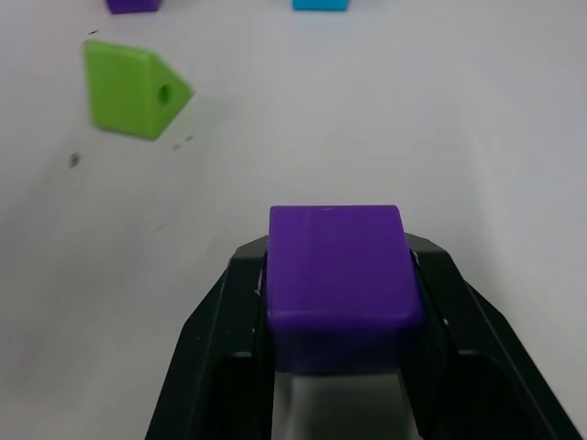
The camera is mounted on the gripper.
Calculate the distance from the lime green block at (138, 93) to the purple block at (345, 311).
My estimate is 11.8cm.
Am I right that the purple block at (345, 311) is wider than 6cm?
No.
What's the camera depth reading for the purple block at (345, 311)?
The camera is 6.4cm from the purple block at (345, 311).
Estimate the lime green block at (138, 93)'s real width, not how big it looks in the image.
About 3.8cm.
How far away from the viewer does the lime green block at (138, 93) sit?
13.5cm.
